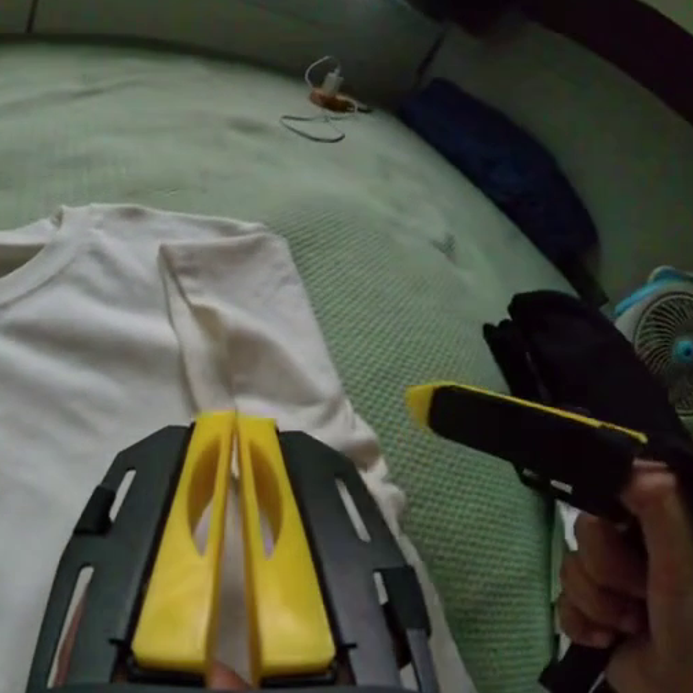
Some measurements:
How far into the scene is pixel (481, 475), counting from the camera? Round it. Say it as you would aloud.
Thirteen inches.
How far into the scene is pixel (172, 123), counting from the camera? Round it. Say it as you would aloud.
Twenty-one inches.
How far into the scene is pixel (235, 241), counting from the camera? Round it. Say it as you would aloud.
Fourteen inches.
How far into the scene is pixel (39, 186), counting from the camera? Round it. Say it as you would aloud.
Twelve inches.
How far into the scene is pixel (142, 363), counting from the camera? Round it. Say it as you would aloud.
Nine inches.
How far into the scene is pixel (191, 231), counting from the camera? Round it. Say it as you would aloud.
Thirteen inches.
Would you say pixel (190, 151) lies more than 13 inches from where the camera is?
Yes.
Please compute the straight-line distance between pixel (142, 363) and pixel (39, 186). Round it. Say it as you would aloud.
Ten inches.
